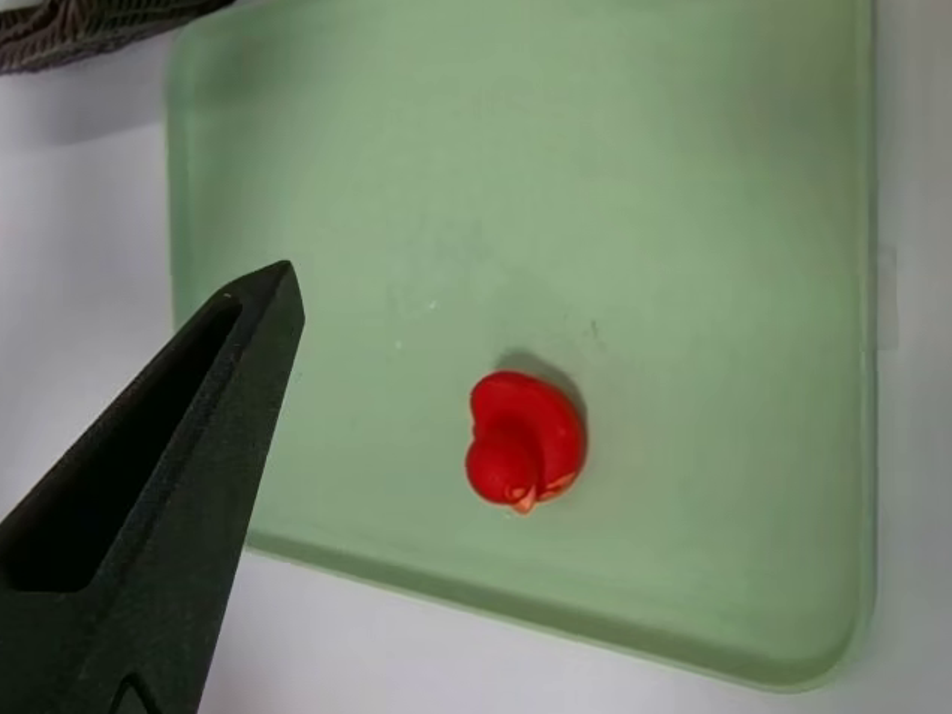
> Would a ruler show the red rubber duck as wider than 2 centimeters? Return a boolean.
True
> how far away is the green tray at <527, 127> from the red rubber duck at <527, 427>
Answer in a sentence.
The green tray at <527, 127> lies at a distance from the red rubber duck at <527, 427> of about 11.4 centimeters.
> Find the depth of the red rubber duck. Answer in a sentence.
From where the picture was taken, the red rubber duck is about 35.0 centimeters away.
